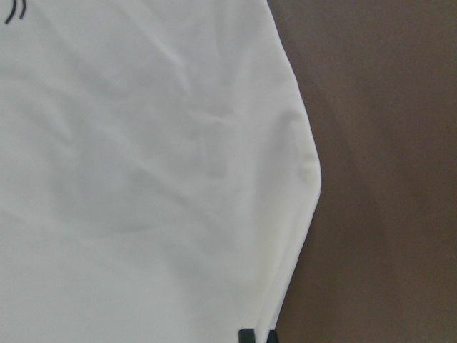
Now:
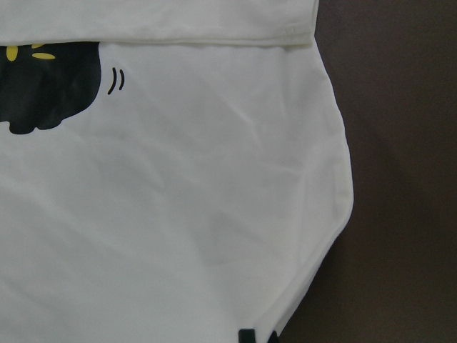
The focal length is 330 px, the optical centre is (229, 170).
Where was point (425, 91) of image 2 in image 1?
[379, 33]
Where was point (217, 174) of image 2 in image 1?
[138, 125]
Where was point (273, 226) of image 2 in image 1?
[203, 186]
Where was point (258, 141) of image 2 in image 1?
[187, 86]
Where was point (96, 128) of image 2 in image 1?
out of view
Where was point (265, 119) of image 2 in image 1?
[196, 60]
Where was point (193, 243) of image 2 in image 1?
[107, 206]
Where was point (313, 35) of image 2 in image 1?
out of view
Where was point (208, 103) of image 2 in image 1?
[129, 39]
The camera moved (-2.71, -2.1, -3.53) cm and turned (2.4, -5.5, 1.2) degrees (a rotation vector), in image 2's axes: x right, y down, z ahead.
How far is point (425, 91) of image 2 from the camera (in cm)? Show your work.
Match in image 1: (379, 33)
Lens distortion: small
With the camera's turn undone = (379, 33) rotated by (-2.4, 5.5, -1.2) degrees = (413, 39)
Disparity in y = 39 - 91 = -52 px
Pixels from centre = 39 - 170 = -131 px
Depth = (focal length * move down - pixels from centre * move ahead) / disparity = (330 * (-2.1) - (-131) * (-3.53)) / (-52) = (-693 - 462.43) / (-52) = -1155.43 / (-52) = 22.2 cm
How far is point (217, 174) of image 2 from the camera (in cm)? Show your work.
Match in image 1: (138, 125)
Lens distortion: small
With the camera's turn undone = (138, 125) rotated by (-2.4, 5.5, -1.2) degrees = (171, 141)
Disparity in x = 171 - 217 = -46 px
Pixels from centre = 171 - 229 = -58 px
Depth = (focal length * move right - pixels from centre * move ahead) / disparity = (330 * (-2.71) - (-58) * (-3.53)) / (-46) = (-894.3 - 204.74) / (-46) = -1099.04 / (-46) = 23.9 cm
